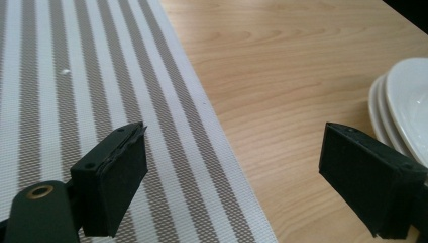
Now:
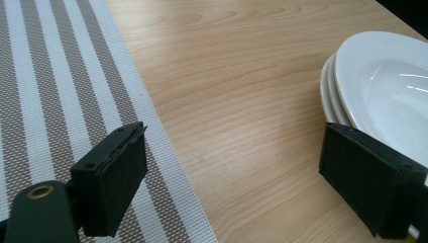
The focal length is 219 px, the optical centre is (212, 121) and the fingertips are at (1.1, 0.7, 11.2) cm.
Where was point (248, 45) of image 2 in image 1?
[294, 63]
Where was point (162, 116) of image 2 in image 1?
[222, 124]
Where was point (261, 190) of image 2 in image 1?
[313, 199]
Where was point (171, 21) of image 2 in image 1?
[224, 38]
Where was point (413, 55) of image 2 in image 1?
out of view
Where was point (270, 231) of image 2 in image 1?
[322, 237]
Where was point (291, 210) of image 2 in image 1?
[340, 219]
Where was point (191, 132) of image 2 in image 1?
[248, 140]
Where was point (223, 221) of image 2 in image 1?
[281, 222]
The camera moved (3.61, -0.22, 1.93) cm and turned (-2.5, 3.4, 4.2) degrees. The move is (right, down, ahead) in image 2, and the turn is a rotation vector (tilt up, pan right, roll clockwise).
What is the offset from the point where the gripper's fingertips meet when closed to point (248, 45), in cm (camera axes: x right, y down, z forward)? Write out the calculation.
Same point in image 1: (294, 63)
Lens distortion: small
Corrected for the turn = (294, 63) rotated by (2.5, -3.4, -4.2) degrees = (276, 49)
Disparity in x = 276 - 248 = 28 px
Pixels from centre = 276 - 212 = 64 px
Depth = (focal length × move right - pixels from centre × move ahead) / disparity = (219 × 3.61 - 64 × 1.93) / 28 = (790.59 - 123.52) / 28 = 667.07 / 28 = 23.8 cm
Right of the camera = (x - centre x) × depth / focal length = (248 - 212) × 23.8 / 219 = 3.9 cm
Down from the camera = (y - centre y) × depth / focal length = (45 - 121) × 23.8 / 219 = -8.3 cm
From the fingertips = (right, down, depth) - fingertips = (3.9, -8.3, 23.8) - (1.1, 0.7, 11.2) = (2.8, -9.0, 12.6) cm
Would the fingertips close on that exact spot? no
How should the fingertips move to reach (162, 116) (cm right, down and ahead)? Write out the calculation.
Same point in image 1: (222, 124)
Lens distortion: small
Corrected for the turn = (222, 124) rotated by (2.5, -3.4, -4.2) degrees = (209, 114)
Disparity in x = 209 - 162 = 47 px
Pixels from centre = 209 - 212 = -3 px
Depth = (focal length × move right - pixels from centre × move ahead) / disparity = (219 × 3.61 - (-3) × 1.93) / 47 = (790.59 - (-5.79)) / 47 = 796.38 / 47 = 16.9 cm
Right of the camera = (x - centre x) × depth / focal length = (162 - 212) × 16.9 / 219 = -3.9 cm
Down from the camera = (y - centre y) × depth / focal length = (116 - 121) × 16.9 / 219 = -0.4 cm
From the fingertips = (right, down, depth) - fingertips = (-3.9, -0.4, 16.9) - (1.1, 0.7, 11.2) = (-5.0, -1.1, 5.7) cm
Would the fingertips close on that exact spot? no
